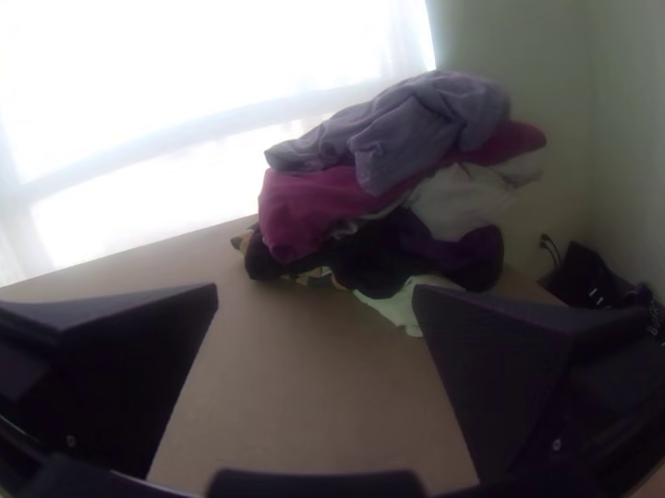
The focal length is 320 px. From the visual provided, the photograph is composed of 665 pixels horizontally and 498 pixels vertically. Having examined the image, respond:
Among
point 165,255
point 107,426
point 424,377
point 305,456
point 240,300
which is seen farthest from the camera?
point 165,255

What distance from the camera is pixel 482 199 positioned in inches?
9.25

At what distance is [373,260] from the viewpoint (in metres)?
0.271

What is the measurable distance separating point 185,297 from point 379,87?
75.5 cm

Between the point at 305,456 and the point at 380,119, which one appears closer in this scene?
the point at 305,456

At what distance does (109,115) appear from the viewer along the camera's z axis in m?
0.544

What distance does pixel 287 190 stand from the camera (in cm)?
26.4

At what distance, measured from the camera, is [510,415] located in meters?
0.057

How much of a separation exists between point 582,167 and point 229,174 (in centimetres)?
79.6

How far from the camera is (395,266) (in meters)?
0.261

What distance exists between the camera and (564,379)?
0.136 ft

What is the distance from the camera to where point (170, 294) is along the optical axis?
0.255 ft

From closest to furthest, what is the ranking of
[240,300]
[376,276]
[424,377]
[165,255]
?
1. [424,377]
2. [376,276]
3. [240,300]
4. [165,255]

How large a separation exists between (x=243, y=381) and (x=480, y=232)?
22.8 cm

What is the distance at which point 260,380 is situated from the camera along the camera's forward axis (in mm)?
233

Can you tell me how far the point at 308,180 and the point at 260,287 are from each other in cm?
14.6

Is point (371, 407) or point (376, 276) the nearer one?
point (371, 407)

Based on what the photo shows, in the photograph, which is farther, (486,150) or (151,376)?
(486,150)

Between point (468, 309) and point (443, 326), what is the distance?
16 millimetres

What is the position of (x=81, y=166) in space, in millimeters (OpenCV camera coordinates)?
(-603, -180, 569)

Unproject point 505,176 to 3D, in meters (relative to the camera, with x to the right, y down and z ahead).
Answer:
(0.156, -0.060, 0.248)

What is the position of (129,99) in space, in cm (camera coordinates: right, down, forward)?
(-45.5, -32.4, 54.5)

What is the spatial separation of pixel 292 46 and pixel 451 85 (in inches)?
20.52
